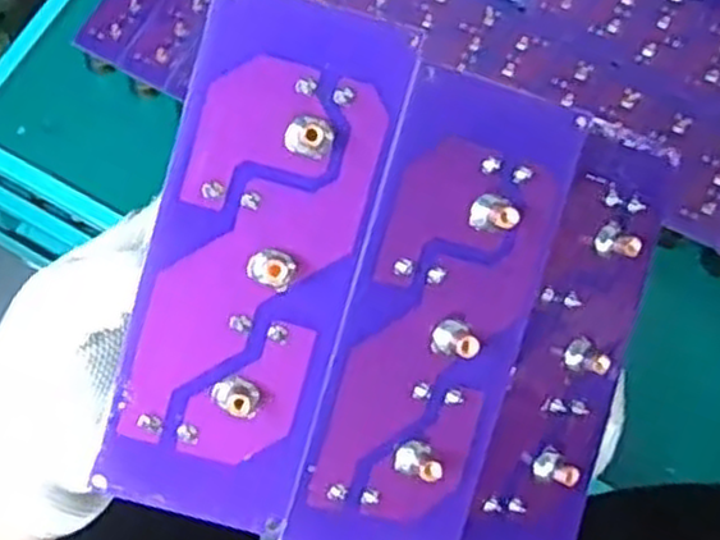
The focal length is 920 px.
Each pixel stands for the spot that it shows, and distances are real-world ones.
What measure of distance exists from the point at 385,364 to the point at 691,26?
0.861m

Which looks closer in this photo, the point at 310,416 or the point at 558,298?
the point at 310,416

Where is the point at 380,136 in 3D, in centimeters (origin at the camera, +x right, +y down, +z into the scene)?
(0.5, -3.4, 23.7)

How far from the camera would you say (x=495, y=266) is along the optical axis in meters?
0.256

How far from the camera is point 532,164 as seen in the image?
0.254m

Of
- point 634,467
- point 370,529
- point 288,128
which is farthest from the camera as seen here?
point 634,467

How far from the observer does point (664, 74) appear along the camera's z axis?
3.196ft

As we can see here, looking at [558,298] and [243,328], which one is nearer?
[243,328]

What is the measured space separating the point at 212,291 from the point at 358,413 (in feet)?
0.170

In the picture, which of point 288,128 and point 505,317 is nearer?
point 288,128

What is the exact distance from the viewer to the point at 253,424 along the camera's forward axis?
0.242 metres

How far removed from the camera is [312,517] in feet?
0.821

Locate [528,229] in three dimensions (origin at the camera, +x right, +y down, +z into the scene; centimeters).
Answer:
(4.6, -1.1, 25.7)

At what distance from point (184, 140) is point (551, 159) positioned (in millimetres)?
99

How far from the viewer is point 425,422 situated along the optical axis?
25.8 centimetres

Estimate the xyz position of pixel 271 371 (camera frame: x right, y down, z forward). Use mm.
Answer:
(-23, 27, 241)

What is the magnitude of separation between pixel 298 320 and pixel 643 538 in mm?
532

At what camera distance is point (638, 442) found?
0.911 meters

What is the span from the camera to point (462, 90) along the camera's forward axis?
9.48 inches

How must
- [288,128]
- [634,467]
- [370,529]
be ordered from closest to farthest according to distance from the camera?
[288,128] < [370,529] < [634,467]

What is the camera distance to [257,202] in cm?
23.6

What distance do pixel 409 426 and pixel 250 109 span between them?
9.7cm

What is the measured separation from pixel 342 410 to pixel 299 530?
35mm
